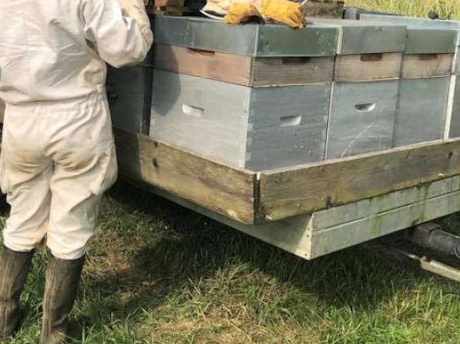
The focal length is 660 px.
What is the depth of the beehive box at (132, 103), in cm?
322.3
